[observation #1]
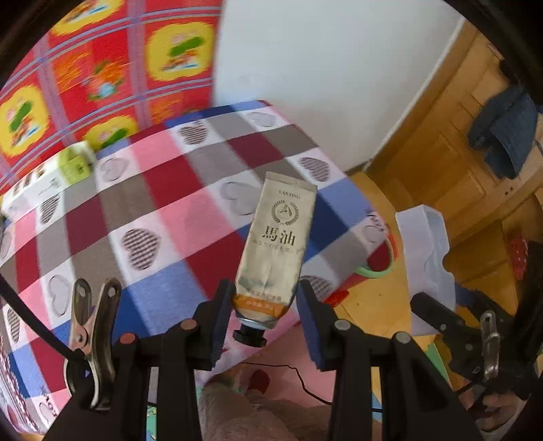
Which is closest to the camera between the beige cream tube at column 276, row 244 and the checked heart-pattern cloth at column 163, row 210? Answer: The beige cream tube is closer to the camera.
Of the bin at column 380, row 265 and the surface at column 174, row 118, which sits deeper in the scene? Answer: The bin at column 380, row 265 is farther.
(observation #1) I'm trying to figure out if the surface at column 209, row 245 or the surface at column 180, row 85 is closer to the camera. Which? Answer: the surface at column 209, row 245
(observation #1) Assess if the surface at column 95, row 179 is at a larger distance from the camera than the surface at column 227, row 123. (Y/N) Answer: N
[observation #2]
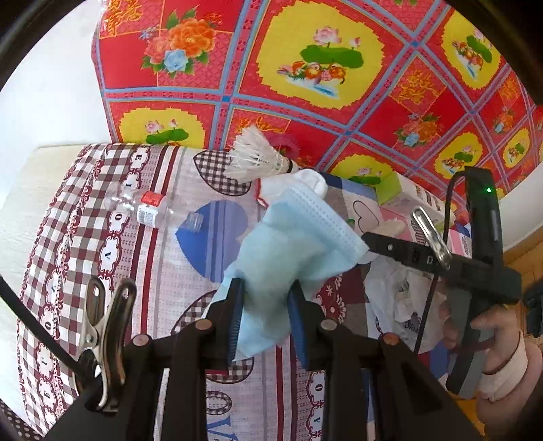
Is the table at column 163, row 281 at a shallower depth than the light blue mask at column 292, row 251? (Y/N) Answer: N
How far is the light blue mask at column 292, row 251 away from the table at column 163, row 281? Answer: Roughly 121 mm.
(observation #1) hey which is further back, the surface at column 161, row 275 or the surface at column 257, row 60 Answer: It would be the surface at column 257, row 60.
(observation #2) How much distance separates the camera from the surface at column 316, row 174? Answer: Estimated at 210 mm.
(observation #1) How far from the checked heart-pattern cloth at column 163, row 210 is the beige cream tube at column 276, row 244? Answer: Around 193 mm, point to point.
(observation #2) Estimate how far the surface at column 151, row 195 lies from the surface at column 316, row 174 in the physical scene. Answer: ~164 mm
